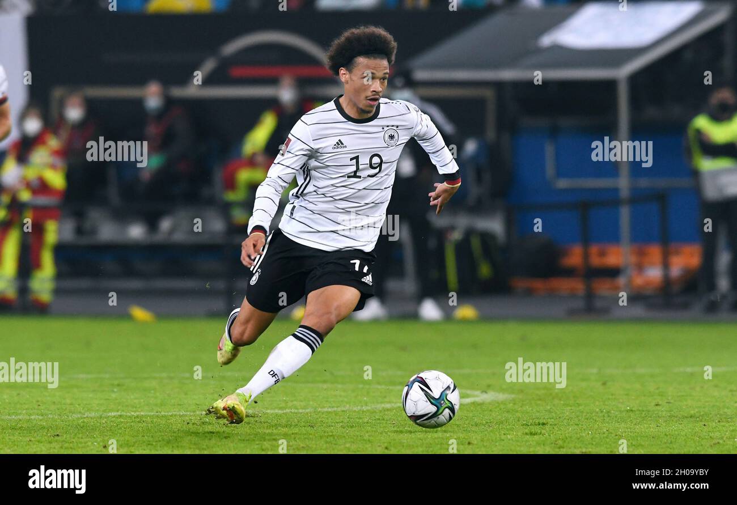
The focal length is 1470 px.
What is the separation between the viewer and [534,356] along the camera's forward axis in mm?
12094

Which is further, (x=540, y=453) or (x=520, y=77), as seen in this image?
(x=520, y=77)

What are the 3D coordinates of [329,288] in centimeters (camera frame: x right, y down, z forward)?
(-21, 20, 788)

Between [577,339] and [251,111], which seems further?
[251,111]

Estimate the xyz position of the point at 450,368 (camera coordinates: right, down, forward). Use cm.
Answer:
(63, 89, 1122)

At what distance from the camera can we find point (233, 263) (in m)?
18.1

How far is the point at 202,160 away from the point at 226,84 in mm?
1188

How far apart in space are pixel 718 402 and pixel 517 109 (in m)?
12.0

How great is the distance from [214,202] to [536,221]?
14.7ft

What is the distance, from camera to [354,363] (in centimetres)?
1163

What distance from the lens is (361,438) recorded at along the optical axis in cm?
726

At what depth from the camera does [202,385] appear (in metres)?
10.1

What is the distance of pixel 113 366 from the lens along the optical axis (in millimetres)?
11406

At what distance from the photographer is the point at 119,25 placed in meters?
21.3

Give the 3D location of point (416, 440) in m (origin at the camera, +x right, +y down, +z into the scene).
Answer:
(0.24, 0.93, 7.24)

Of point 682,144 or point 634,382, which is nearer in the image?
point 634,382

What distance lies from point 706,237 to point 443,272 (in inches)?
151

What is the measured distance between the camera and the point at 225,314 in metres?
17.0

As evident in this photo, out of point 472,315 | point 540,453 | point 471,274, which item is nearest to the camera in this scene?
point 540,453

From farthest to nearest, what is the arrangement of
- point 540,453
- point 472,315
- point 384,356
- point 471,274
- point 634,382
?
point 471,274
point 472,315
point 384,356
point 634,382
point 540,453

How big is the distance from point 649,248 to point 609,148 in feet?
4.93

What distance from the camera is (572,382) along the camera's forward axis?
400 inches

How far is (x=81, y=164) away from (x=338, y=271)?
13411mm
